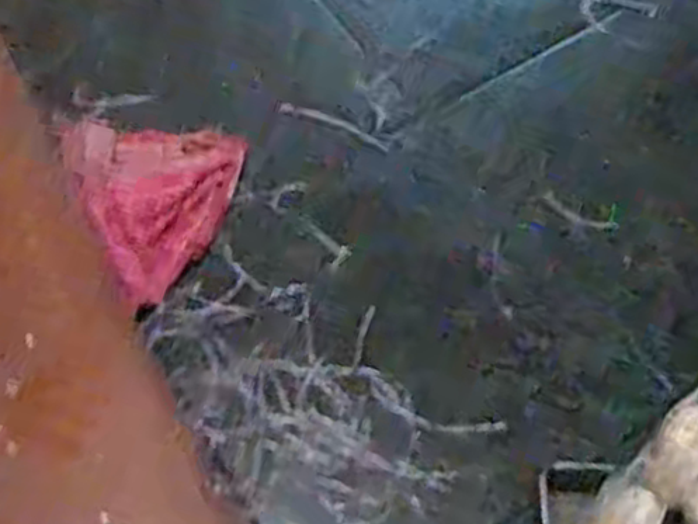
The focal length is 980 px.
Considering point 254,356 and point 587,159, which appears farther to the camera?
point 587,159

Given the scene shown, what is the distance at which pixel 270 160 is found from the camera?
1.090 meters

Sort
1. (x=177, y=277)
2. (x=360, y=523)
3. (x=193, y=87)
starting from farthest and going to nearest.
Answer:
(x=193, y=87)
(x=177, y=277)
(x=360, y=523)

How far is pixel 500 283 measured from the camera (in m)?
1.024

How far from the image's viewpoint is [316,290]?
1024 millimetres

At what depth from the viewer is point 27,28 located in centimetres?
107.6

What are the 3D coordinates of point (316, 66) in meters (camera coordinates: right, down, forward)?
(-0.039, -0.235, 1.166)

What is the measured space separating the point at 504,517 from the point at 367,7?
2.056ft

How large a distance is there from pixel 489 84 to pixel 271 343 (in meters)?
0.415

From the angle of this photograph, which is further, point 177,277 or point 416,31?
point 416,31

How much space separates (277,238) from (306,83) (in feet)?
0.703

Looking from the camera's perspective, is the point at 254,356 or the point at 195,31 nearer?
the point at 254,356

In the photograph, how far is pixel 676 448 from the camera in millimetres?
821

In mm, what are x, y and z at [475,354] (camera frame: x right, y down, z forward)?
(120, 87, 992)

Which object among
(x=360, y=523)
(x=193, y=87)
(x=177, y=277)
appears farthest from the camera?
(x=193, y=87)

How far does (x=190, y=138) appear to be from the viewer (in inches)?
42.90

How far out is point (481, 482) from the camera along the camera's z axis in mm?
938

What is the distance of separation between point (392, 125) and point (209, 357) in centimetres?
34.5

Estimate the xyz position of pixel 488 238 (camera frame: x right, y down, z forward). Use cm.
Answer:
(14.2, -2.7, 105.0)

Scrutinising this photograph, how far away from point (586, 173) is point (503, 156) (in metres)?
0.092

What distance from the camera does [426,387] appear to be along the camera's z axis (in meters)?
0.976

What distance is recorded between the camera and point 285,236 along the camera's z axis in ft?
3.441

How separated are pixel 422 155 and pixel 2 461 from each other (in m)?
0.742
